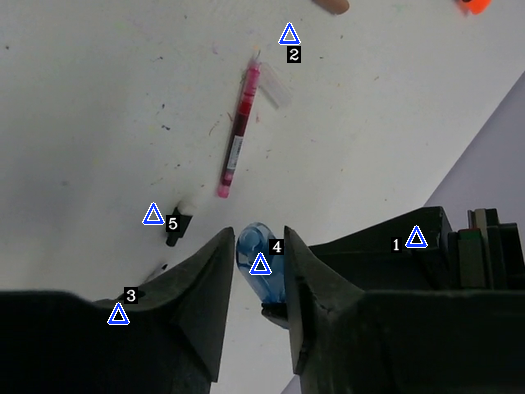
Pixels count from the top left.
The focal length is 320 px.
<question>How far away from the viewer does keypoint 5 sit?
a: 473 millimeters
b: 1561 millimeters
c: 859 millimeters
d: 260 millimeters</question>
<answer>d</answer>
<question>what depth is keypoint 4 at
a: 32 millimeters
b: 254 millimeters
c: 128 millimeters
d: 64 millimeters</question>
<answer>c</answer>
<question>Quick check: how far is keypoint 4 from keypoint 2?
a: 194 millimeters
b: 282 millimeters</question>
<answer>a</answer>
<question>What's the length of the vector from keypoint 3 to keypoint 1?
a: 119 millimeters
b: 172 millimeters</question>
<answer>a</answer>
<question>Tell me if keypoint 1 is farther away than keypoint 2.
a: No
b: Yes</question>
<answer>a</answer>
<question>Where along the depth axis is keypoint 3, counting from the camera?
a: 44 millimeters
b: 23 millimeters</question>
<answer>a</answer>
